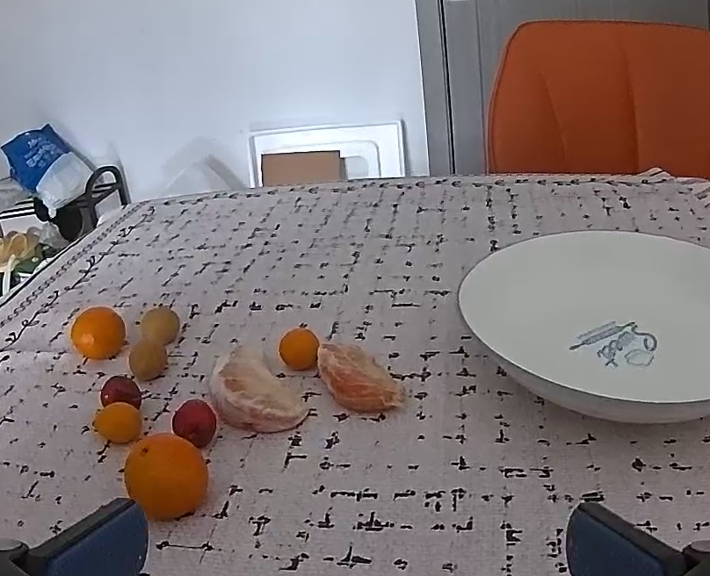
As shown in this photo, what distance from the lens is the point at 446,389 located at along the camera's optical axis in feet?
1.19

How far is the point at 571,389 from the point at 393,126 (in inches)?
65.73

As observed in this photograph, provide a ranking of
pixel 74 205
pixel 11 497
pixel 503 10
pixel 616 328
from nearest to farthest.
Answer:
pixel 11 497, pixel 616 328, pixel 503 10, pixel 74 205

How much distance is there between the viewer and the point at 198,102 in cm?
194.6

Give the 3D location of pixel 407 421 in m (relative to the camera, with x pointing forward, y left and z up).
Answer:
(0.341, -0.028, -0.070)

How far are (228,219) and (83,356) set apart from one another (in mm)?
265

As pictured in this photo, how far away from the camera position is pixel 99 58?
6.283ft

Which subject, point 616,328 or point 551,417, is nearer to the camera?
point 551,417

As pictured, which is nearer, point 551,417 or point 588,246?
point 551,417

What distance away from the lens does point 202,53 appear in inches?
73.73

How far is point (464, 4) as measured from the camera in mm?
1694

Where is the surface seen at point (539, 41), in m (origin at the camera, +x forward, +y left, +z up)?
(0.877, -0.264, 0.360)

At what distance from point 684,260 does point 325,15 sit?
5.230 feet

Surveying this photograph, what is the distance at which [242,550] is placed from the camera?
27.1cm

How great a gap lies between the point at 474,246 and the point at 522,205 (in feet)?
0.34

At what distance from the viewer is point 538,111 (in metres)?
0.86

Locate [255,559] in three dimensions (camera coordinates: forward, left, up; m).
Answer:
(0.266, 0.044, -0.117)

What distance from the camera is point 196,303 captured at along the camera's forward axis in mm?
485

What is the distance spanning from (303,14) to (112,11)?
24.33 inches

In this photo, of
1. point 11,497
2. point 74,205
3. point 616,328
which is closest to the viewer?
point 11,497

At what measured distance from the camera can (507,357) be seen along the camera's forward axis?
317 mm

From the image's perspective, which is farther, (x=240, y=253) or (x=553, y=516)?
(x=240, y=253)

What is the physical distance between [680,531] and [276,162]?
1.81 meters
